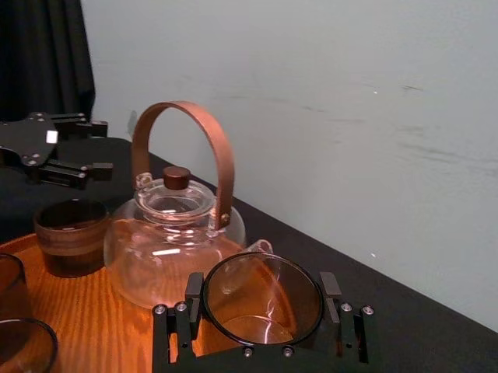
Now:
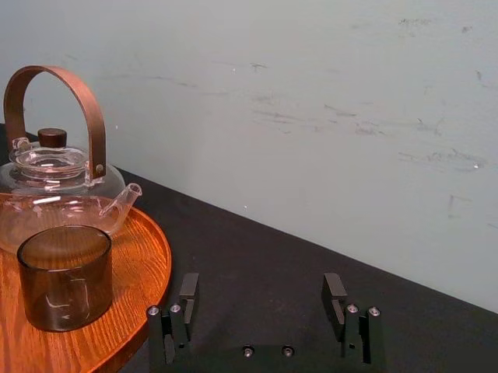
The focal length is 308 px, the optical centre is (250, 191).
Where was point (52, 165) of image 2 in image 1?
[174, 212]
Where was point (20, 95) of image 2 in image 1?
[148, 130]
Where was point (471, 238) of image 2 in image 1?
out of view
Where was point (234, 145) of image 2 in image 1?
[367, 183]
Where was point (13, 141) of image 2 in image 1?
[137, 176]
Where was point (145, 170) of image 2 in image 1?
[253, 198]
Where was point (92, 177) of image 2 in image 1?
[216, 228]
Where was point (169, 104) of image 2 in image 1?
[288, 130]
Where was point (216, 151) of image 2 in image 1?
[342, 187]
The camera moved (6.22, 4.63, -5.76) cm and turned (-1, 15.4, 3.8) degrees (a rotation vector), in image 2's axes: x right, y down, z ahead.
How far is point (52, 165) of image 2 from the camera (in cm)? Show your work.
Match in image 1: (174, 212)
Lens distortion: small
Without the rotation = (174, 212) rotated by (1, -15.4, -3.8) degrees = (79, 217)
Parallax in y = 217 - 165 = 52 px
Pixels from centre = 217 - 191 = 26 px
Depth = (focal length × move down - pixels from centre × move ahead) / parallax = (308 × 4.63 - 26 × (-5.76)) / 52 = (1426.04 - (-149.76)) / 52 = 1575.8 / 52 = 30.3 cm
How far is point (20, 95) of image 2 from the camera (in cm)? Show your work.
Match in image 1: (148, 130)
Lens distortion: small
Without the rotation = (148, 130) rotated by (1, -15.4, -3.8) degrees = (39, 126)
Parallax in y = 126 - 95 = 31 px
Pixels from centre = 126 - 191 = -65 px
Depth = (focal length × move down - pixels from centre × move ahead) / parallax = (308 × 4.63 - (-65) × (-5.76)) / 31 = (1426.04 - 374.4) / 31 = 1051.64 / 31 = 33.9 cm
